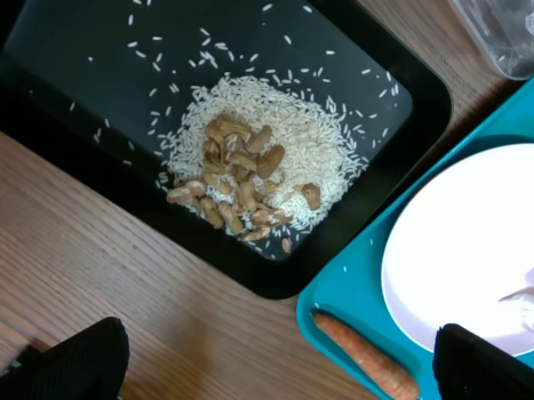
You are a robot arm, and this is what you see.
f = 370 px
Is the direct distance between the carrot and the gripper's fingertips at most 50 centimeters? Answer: yes
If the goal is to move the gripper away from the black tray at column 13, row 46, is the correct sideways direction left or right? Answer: right
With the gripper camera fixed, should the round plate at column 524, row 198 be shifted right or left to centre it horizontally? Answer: left
